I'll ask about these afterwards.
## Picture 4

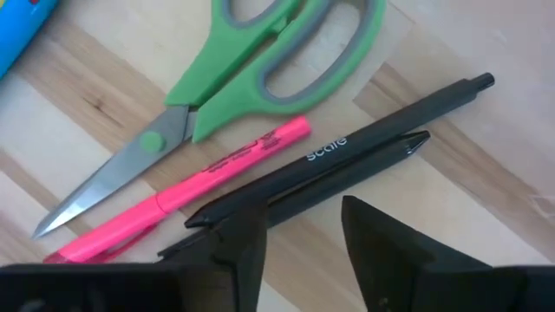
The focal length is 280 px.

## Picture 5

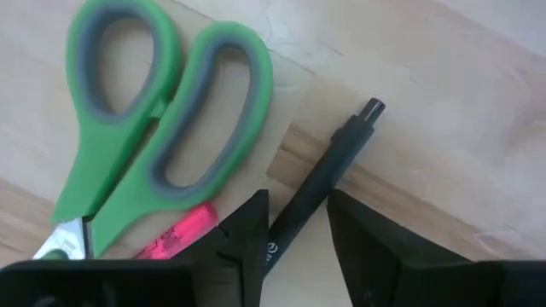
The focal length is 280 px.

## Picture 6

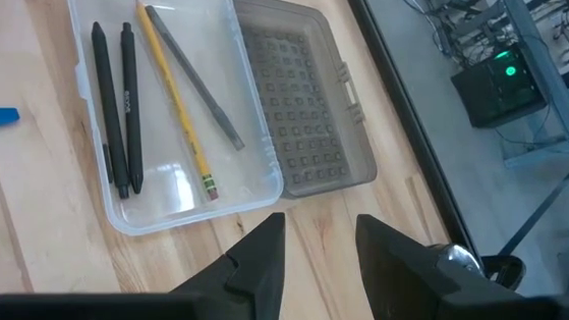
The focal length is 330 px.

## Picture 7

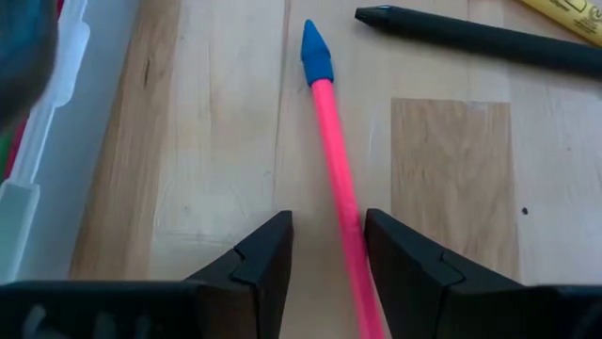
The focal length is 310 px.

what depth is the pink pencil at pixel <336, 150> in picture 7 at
10.0 cm
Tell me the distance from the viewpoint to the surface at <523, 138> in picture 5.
10.1 cm
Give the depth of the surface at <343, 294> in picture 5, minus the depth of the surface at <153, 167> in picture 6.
-15.0 cm
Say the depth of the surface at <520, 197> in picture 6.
260.3 cm
